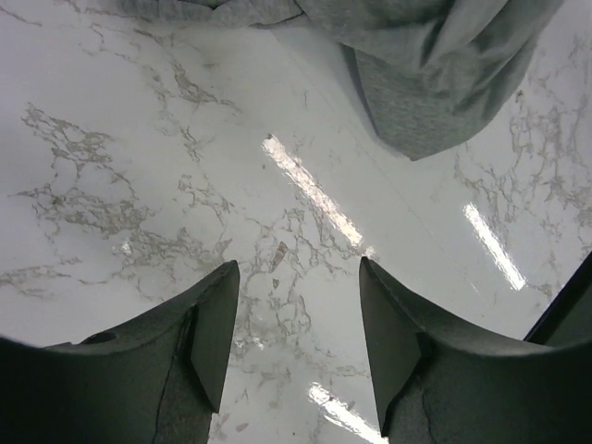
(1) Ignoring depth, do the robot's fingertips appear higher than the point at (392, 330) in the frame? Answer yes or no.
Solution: yes
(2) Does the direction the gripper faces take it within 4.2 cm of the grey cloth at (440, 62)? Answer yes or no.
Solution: no
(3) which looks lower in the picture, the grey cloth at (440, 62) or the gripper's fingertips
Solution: the gripper's fingertips
